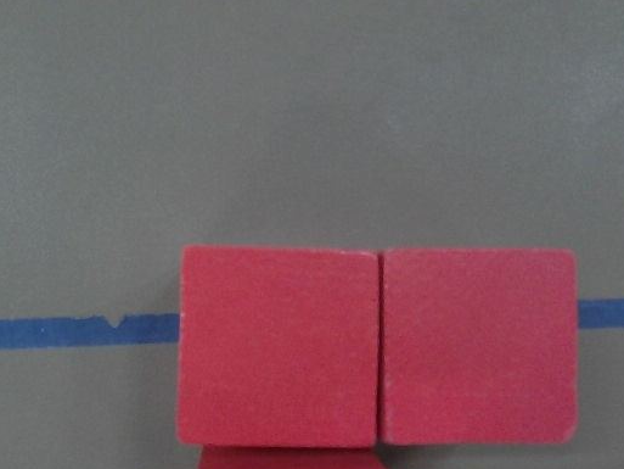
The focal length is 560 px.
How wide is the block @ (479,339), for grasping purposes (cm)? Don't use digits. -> five centimetres
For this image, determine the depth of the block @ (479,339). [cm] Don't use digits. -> fourteen centimetres
